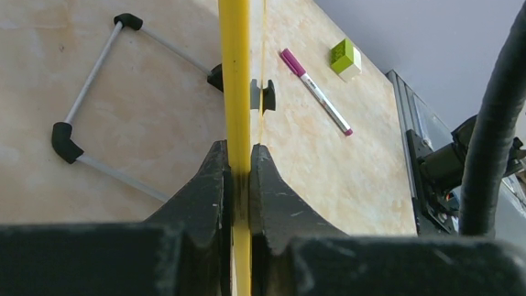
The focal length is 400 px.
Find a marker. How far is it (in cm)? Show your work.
Pixel: (286, 55)
Endpoints: (283, 51), (350, 135)
Apparent span = sqrt((350 - 283)**2 + (135 - 51)**2) = 107 px
Physical span ~ 14.2 cm
Depth = focal length * physical span / apparent span = 400 * 14.2 / 107 = 53.1 cm
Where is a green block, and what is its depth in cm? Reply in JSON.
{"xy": [343, 52], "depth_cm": 63.3}
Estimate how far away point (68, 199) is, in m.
0.222
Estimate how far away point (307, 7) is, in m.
0.724
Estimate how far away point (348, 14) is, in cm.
84.0
